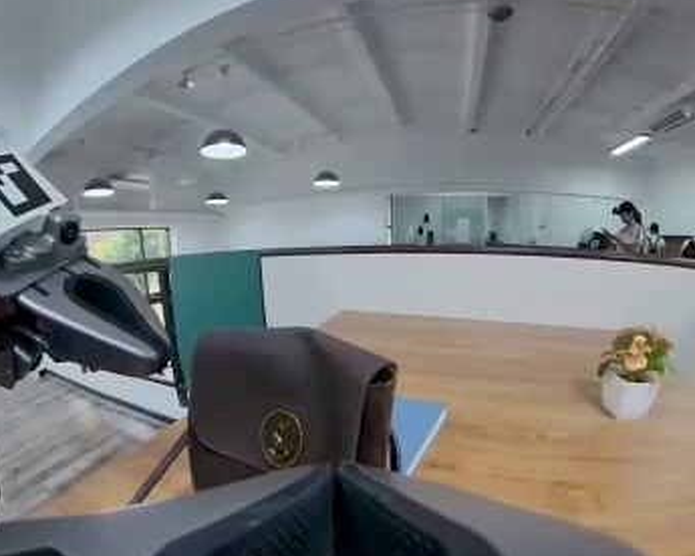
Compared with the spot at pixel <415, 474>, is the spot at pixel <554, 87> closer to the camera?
no
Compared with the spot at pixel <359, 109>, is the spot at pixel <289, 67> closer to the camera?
yes
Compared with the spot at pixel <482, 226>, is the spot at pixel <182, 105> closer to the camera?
yes
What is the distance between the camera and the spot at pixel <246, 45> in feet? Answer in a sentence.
The spot at pixel <246, 45> has a depth from the camera of 10.9 feet.
